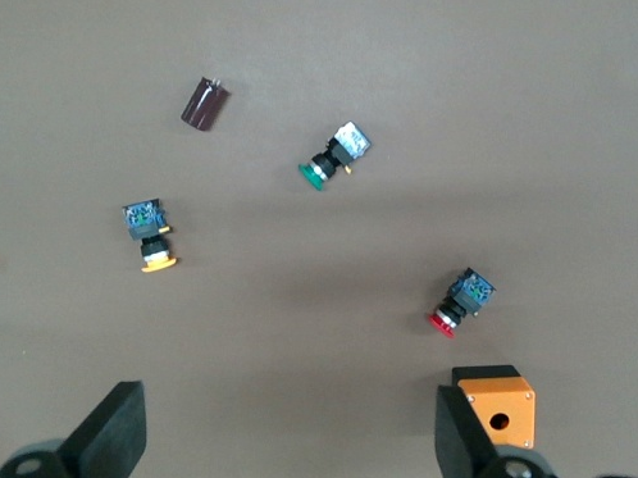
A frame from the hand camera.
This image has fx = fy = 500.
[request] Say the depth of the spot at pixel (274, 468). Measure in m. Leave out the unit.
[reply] 0.646
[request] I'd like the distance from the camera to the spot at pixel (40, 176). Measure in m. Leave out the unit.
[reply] 0.570
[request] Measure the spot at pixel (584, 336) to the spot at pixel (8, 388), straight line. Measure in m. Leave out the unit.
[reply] 0.714
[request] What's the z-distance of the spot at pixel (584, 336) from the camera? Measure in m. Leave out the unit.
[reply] 0.594
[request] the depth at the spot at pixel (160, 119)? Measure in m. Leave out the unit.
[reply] 0.552
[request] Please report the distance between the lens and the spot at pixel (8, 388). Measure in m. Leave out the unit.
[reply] 0.632
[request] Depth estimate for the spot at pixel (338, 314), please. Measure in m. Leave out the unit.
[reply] 0.597
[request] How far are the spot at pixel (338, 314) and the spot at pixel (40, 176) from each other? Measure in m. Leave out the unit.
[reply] 0.382
